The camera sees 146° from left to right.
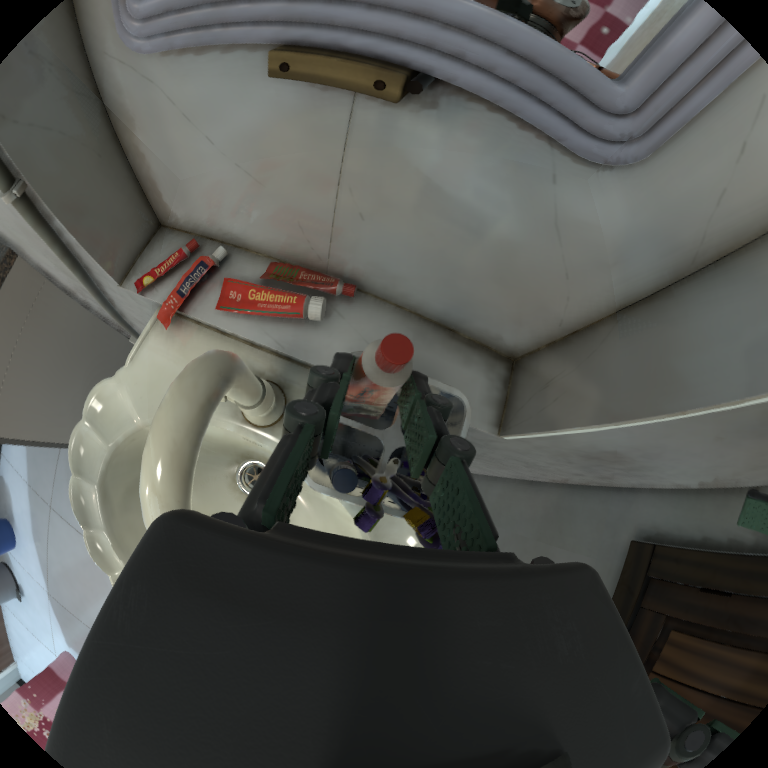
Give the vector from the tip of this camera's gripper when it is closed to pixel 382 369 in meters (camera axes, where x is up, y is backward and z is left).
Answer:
(0.013, 0.014, -0.003)

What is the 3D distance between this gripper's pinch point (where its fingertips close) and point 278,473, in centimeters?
9.8

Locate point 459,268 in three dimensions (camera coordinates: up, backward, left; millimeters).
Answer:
(110, -267, -72)

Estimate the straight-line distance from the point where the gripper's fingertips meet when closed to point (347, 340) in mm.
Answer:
190

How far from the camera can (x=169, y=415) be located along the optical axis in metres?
0.116

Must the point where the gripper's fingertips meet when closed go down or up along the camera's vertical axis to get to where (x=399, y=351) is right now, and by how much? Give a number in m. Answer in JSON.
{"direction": "up", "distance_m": 0.022}

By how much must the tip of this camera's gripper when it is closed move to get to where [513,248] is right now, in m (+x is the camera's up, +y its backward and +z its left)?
(0.118, -0.047, -0.111)

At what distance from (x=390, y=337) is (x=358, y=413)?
0.160 meters

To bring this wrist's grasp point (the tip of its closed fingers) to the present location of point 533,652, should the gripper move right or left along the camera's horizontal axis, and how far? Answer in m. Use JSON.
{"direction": "right", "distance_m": 0.027}

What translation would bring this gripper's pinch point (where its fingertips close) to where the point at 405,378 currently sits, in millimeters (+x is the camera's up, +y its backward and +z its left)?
(9, 6, -16)

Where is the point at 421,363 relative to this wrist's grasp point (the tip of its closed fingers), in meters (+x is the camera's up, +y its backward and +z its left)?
(0.031, -0.192, -0.049)

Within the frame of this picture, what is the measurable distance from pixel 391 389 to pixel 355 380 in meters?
0.023

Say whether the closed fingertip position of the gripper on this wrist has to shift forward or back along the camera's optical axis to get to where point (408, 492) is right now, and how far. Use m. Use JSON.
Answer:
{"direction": "forward", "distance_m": 0.055}

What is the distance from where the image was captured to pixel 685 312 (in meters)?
0.143

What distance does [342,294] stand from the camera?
0.348 metres

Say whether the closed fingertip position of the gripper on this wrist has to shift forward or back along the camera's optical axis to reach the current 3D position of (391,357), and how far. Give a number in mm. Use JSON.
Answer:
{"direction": "back", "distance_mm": 26}

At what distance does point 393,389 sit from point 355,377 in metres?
0.024

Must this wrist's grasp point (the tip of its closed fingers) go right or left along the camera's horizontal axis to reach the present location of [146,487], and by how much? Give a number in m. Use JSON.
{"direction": "left", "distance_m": 0.109}

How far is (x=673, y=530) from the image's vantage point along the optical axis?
0.987 feet

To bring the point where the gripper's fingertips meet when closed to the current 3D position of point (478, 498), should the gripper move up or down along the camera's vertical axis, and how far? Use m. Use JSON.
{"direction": "down", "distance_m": 0.032}
